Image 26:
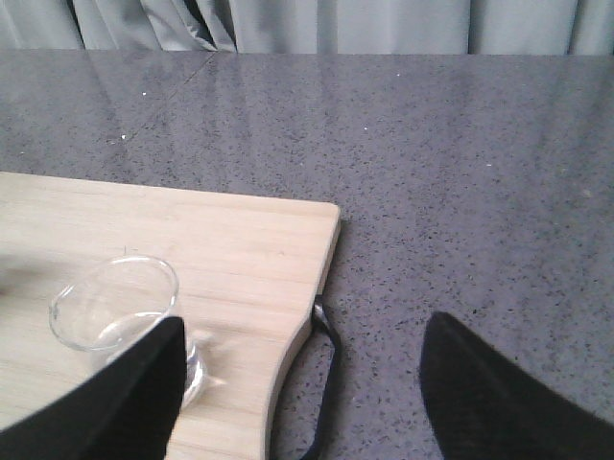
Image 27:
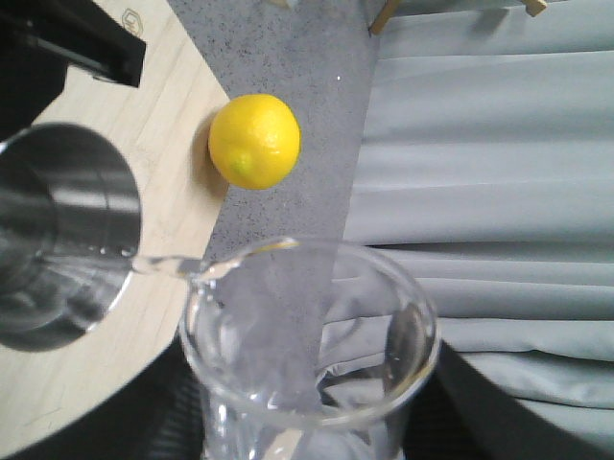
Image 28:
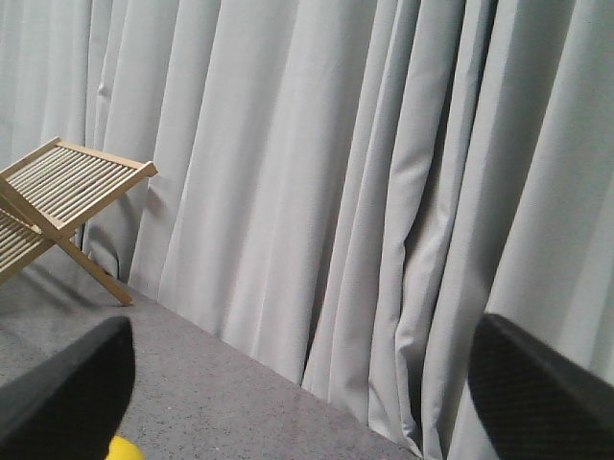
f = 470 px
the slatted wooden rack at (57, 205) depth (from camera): 0.860 m
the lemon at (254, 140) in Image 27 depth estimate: 0.311 m
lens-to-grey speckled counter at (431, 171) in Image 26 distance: 0.381 m
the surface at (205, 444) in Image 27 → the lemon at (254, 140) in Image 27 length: 0.236 m
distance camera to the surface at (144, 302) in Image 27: 0.295 m
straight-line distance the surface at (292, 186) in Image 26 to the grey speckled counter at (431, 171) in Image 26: 0.113 m
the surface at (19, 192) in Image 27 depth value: 0.106 m
